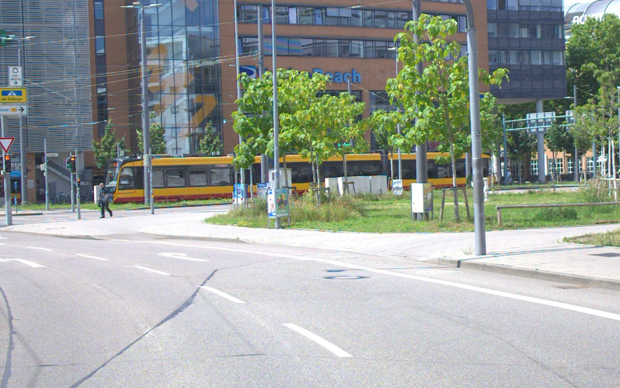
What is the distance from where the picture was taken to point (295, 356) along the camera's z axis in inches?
476

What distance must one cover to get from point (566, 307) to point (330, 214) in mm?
27707

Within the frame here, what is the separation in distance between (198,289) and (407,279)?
365 cm

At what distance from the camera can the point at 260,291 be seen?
19917 mm

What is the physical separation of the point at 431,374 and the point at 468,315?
191 inches

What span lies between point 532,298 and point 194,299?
4690 mm

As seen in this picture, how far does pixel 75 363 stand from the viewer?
11.9m

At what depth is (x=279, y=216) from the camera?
4201 cm

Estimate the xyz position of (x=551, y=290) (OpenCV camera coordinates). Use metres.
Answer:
(3.54, 1.40, 19.49)

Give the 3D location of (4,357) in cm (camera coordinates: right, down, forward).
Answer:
(-282, 150, 1229)

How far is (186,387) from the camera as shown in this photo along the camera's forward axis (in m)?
10.3

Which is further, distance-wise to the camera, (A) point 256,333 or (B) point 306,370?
(A) point 256,333

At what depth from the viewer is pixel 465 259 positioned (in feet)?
82.6

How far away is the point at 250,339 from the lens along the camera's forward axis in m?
13.6

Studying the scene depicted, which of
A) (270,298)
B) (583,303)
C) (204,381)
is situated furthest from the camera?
(270,298)

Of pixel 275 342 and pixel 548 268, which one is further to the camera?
pixel 548 268

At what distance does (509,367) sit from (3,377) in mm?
4225

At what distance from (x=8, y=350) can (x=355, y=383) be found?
4.05m

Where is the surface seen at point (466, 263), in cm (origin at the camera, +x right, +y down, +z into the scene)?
(289, 128, 2452)

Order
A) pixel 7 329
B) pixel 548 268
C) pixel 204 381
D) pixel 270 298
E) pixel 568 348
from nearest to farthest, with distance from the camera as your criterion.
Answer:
pixel 204 381
pixel 568 348
pixel 7 329
pixel 270 298
pixel 548 268

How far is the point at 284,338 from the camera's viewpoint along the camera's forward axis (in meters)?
13.6

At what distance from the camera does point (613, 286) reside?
19025 mm

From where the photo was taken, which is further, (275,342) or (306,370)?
(275,342)
